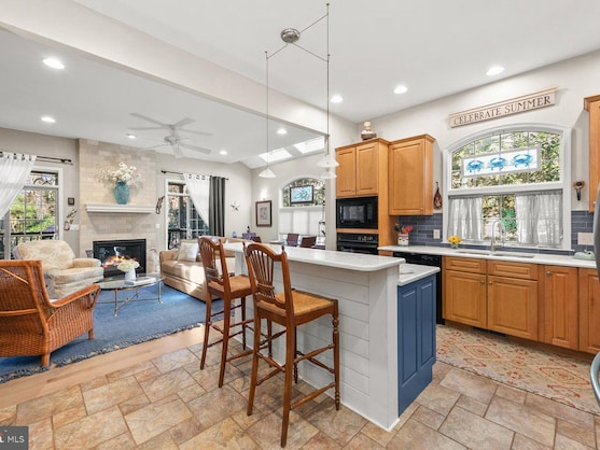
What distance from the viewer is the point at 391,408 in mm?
1840

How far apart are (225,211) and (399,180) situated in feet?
18.0

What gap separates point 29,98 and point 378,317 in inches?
210

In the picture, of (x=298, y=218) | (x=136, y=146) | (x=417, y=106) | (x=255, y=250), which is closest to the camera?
(x=255, y=250)

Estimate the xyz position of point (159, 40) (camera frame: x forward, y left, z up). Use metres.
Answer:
(2.74, 1.33, 1.76)

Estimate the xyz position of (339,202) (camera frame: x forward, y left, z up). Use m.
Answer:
(4.60, -0.64, 0.35)

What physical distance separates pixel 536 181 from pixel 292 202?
18.0ft

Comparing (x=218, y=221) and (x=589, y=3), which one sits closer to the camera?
(x=589, y=3)

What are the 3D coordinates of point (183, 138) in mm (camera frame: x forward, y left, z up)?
(5916, 2381, 1779)

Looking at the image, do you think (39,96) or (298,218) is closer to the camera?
(39,96)

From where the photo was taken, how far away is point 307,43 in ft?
9.37

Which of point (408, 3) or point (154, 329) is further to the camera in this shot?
point (154, 329)

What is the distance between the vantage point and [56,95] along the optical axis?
393 cm

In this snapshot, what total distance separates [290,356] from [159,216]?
254 inches

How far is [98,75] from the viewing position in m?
3.43

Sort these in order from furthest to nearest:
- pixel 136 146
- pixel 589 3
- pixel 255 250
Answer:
pixel 136 146, pixel 589 3, pixel 255 250

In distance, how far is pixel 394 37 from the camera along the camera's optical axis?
2.76m

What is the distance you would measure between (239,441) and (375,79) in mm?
3814

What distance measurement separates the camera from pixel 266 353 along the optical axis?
2.75 metres

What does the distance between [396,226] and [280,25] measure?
3094 millimetres

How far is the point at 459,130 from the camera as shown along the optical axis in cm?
392

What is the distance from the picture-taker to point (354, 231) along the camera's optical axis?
172 inches

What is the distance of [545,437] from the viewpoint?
1.74 m
